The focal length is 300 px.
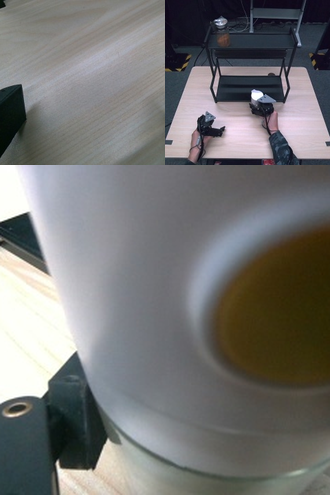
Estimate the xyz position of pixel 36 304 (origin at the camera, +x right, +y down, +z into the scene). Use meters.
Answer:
(-0.085, -0.017, 0.204)

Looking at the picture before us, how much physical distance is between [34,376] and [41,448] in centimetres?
11.3

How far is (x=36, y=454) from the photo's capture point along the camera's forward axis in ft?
0.188

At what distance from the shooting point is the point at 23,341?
0.180 m

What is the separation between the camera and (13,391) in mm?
154

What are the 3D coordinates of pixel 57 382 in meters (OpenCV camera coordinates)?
(-0.027, 0.013, 0.076)

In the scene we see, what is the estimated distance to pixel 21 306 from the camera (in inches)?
7.94

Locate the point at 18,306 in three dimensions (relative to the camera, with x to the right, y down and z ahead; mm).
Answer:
(-95, -16, 202)

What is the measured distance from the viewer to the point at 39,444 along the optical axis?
6.0 cm

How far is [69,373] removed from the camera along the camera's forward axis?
80 mm

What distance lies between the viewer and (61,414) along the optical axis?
0.252 feet

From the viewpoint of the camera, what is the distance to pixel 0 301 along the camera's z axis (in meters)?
0.204

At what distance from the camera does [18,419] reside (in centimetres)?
6.6
